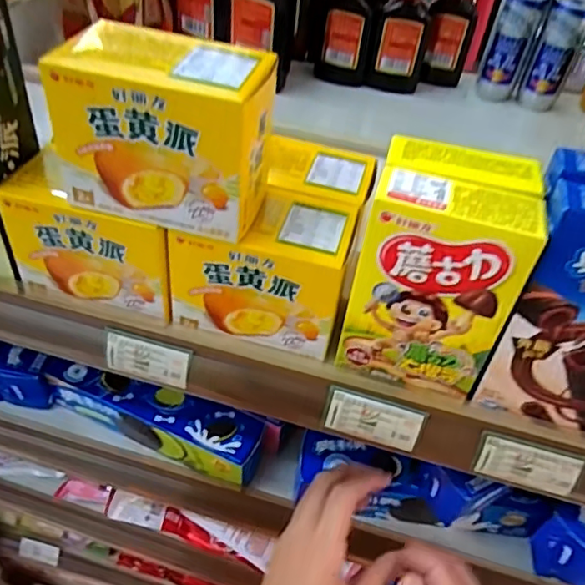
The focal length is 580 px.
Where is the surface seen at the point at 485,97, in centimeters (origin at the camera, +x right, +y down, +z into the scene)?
(25.2, -25.6, 76.8)

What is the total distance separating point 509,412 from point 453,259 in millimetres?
123

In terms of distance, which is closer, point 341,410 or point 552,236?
point 552,236

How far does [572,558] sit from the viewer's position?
42.4 centimetres

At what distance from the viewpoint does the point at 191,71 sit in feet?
0.950

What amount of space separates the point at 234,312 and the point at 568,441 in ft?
0.737

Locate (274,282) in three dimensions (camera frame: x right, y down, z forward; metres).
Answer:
(-0.011, -0.006, 0.346)

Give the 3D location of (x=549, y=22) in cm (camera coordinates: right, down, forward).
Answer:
(29.8, -31.3, 68.3)

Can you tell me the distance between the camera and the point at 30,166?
1.210 ft

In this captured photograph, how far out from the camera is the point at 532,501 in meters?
0.489

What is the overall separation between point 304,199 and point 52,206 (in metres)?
0.154

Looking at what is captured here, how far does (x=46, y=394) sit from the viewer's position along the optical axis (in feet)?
1.801

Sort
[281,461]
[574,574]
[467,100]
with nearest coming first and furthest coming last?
[574,574] → [281,461] → [467,100]

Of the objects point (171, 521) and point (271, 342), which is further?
point (171, 521)

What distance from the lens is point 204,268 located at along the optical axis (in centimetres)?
35.1

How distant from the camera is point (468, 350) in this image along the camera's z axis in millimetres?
337

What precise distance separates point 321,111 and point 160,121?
0.525m

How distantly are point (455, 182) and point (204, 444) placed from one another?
313 millimetres

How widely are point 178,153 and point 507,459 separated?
269 millimetres

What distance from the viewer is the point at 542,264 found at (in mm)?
295

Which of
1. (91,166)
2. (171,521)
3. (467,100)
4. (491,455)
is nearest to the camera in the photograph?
(91,166)

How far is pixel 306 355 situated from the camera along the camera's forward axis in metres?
0.380

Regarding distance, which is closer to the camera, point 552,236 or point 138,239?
point 552,236
